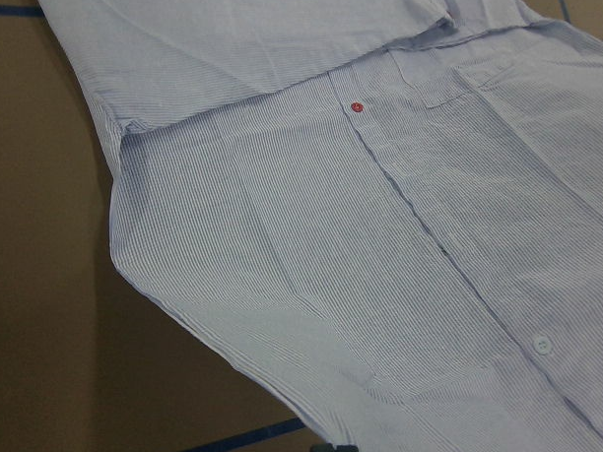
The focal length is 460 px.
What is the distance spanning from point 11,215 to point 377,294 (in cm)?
29.4

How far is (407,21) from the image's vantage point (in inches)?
18.89

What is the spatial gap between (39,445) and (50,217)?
17.1 cm

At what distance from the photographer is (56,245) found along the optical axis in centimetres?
36.2

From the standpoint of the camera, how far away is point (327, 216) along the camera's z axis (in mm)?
380

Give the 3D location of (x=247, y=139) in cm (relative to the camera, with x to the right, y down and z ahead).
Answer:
(-4.6, -7.5, 39.5)

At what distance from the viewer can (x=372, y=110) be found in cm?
44.1

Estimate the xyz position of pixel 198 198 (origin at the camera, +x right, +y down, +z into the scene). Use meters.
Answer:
(-0.083, -0.022, 0.369)

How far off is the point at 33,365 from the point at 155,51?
0.269 m

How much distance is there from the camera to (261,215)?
0.369 metres

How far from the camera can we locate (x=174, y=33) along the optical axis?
1.317 feet

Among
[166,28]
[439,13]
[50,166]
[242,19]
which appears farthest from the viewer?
[439,13]

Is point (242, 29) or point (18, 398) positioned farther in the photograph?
point (242, 29)

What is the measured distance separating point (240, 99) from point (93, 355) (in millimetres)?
242

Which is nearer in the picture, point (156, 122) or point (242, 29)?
point (156, 122)

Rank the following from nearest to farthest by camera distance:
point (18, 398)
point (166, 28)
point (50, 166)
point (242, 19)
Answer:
point (18, 398) < point (50, 166) < point (166, 28) < point (242, 19)

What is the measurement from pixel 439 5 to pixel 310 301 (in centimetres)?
35.7

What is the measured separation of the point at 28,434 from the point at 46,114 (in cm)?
25.0

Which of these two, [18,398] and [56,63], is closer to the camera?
[18,398]

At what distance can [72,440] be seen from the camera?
33.9 cm

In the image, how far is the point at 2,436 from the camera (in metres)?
0.325

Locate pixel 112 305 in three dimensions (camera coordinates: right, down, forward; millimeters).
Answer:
(-147, 62, 359)

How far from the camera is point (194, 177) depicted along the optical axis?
0.375 m
